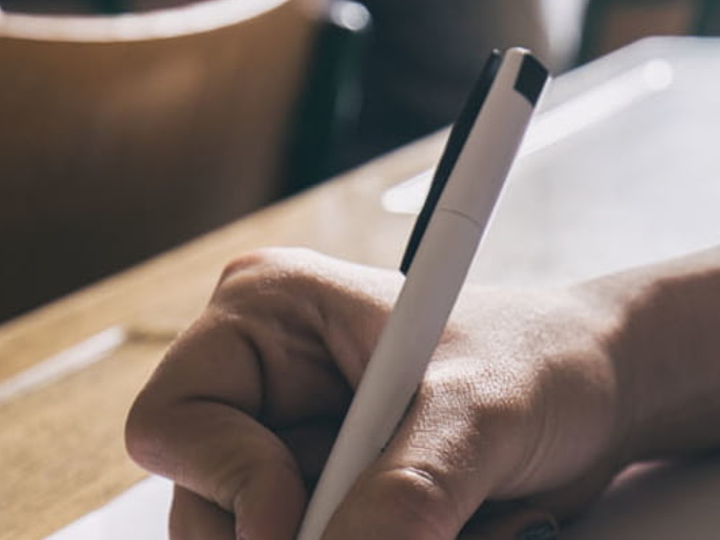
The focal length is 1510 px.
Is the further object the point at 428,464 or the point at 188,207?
the point at 188,207

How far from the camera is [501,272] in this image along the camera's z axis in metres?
0.64

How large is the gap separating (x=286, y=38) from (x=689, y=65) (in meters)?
0.31

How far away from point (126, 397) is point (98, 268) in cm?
50

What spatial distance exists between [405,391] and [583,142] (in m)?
0.54

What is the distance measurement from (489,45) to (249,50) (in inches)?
43.8

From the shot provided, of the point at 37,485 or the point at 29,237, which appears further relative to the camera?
the point at 29,237

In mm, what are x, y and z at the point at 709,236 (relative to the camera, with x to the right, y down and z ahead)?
(159, -15, 675)

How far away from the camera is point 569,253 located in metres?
0.67

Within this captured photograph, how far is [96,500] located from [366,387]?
0.42 feet

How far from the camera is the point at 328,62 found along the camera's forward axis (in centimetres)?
117

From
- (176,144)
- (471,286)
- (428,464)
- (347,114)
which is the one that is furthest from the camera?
(347,114)

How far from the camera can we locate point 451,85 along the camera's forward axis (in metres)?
2.07

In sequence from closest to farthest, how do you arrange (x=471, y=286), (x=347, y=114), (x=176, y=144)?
(x=471, y=286) → (x=176, y=144) → (x=347, y=114)

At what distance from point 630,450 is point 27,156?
21.4 inches

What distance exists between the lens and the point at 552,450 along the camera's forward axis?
1.34ft

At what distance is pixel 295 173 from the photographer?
48.0 inches

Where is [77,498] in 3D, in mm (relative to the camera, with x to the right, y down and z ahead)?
(-84, 69, 474)

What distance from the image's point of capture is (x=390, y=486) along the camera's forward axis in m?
0.35

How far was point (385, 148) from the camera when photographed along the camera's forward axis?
81.1 inches

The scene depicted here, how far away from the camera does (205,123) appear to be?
1.05 metres

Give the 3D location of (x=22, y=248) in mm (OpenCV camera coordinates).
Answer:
(-200, -13, 939)

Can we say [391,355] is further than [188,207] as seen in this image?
No
